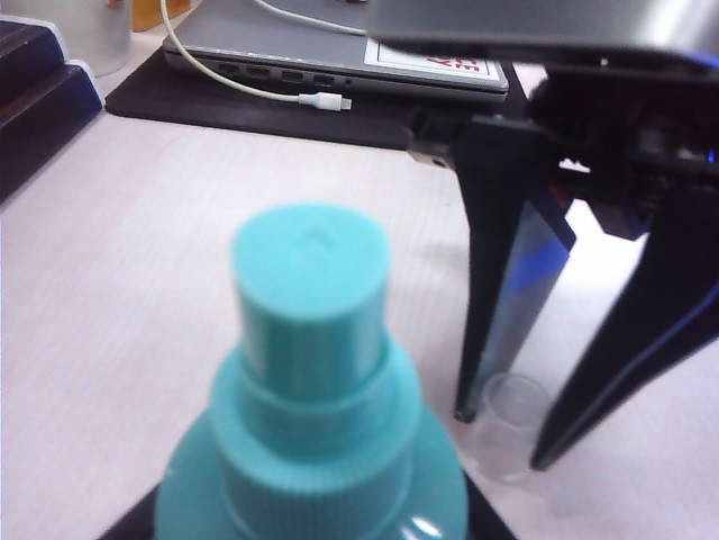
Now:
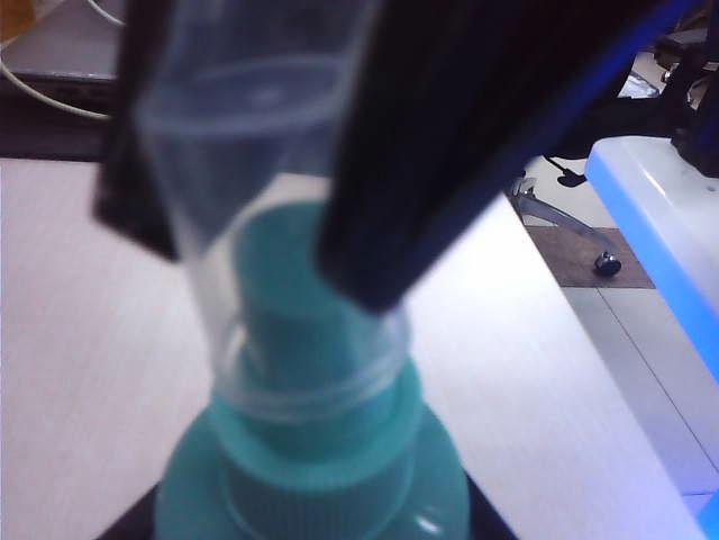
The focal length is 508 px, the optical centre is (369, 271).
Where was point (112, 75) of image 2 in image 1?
[269, 55]
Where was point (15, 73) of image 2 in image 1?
[186, 49]
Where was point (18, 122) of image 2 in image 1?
[187, 93]
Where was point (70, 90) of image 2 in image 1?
[230, 67]
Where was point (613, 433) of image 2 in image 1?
out of view
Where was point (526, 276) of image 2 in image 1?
hidden
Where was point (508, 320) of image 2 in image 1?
hidden
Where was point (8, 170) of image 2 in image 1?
[182, 134]
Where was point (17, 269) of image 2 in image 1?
[200, 217]
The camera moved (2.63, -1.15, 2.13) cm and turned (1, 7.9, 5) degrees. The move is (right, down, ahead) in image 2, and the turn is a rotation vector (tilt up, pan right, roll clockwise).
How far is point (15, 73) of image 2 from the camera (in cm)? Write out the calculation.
Match in image 1: (186, 49)
Lens distortion: small
Without the rotation = (186, 49) rotated by (-1, -7.9, -5) degrees = (84, 66)
Parallax in x = 84 - 15 = 69 px
Pixels from centre = 84 - 369 = -285 px
Depth = (focal length * move right - pixels from centre * move ahead) / parallax = (508 * 2.63 - (-285) * 2.13) / 69 = (1336.04 - (-607.05)) / 69 = 1943.09 / 69 = 28.2 cm
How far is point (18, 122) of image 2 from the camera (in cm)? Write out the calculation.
Match in image 1: (187, 93)
Lens distortion: small
Without the rotation = (187, 93) rotated by (-1, -7.9, -5) degrees = (89, 112)
Parallax in x = 89 - 18 = 71 px
Pixels from centre = 89 - 369 = -280 px
Depth = (focal length * move right - pixels from centre * move ahead) / parallax = (508 * 2.63 - (-280) * 2.13) / 71 = (1336.04 - (-596.4)) / 71 = 1932.44 / 71 = 27.2 cm
